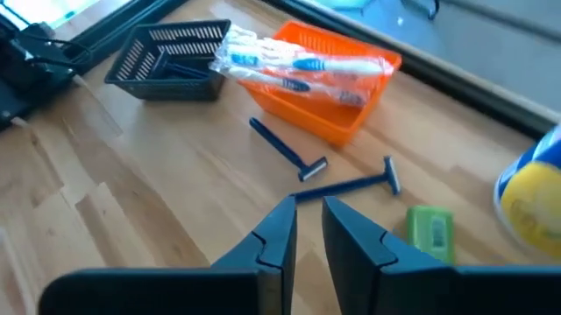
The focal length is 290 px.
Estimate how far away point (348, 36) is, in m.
0.397
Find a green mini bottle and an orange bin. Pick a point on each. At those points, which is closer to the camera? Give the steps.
Green mini bottle: pixel (429, 232), depth ≈ 24.6 cm
Orange bin: pixel (351, 105), depth ≈ 33.3 cm
Compare the depths: 24.6 < 33.3
Closer: green mini bottle
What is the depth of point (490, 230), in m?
0.260
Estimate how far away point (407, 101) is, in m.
0.340
